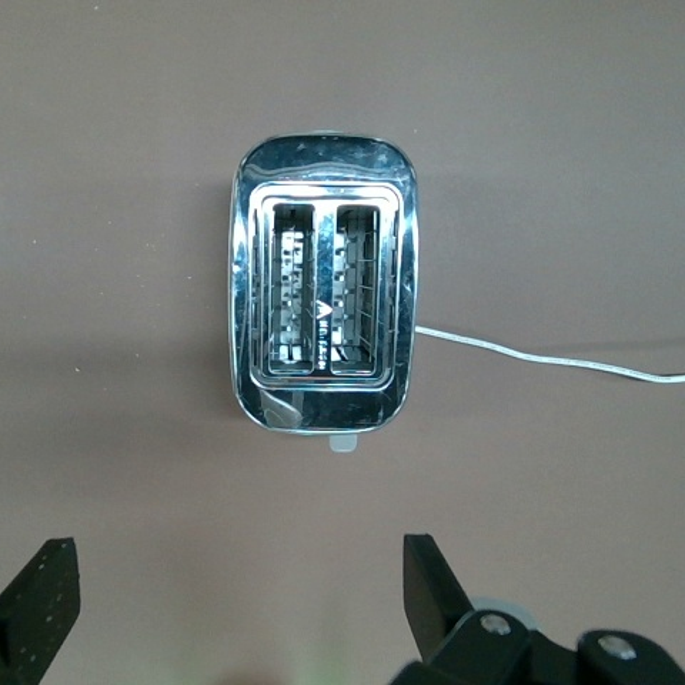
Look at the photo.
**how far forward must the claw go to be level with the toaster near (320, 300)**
0.305 m forward.

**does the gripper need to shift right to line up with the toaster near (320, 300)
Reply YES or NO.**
YES.

